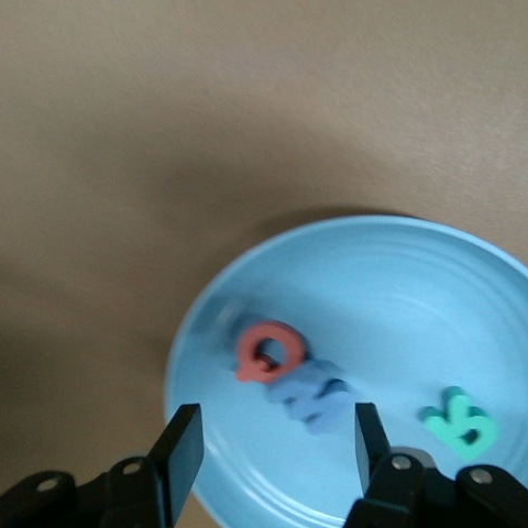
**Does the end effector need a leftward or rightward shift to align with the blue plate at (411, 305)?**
Right

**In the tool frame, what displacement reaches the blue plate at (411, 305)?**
Right: 2.4 inches, then up: 1.4 inches, then forward: 1.6 inches

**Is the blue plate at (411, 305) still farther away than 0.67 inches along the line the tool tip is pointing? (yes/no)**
Yes

